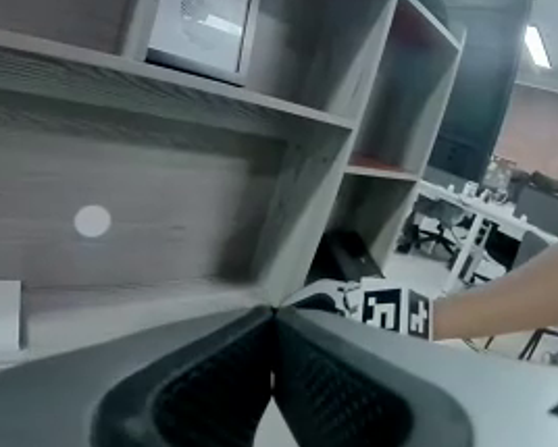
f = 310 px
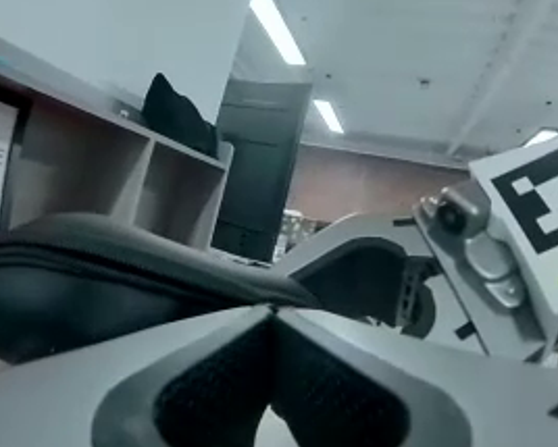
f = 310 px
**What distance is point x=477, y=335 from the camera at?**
about 0.134 meters

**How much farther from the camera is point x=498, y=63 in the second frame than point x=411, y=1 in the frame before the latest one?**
1.746 meters

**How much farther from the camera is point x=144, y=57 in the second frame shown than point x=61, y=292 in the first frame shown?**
0.120 meters

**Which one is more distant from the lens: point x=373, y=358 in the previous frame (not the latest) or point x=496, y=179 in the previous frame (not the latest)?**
point x=496, y=179 in the previous frame (not the latest)

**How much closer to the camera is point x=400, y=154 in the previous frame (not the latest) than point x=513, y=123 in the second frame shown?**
2.649 meters

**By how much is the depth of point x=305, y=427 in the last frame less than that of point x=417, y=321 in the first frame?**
0.226 meters

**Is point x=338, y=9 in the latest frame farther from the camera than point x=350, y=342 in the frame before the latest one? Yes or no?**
yes

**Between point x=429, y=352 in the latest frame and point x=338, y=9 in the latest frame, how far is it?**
about 2.702 meters

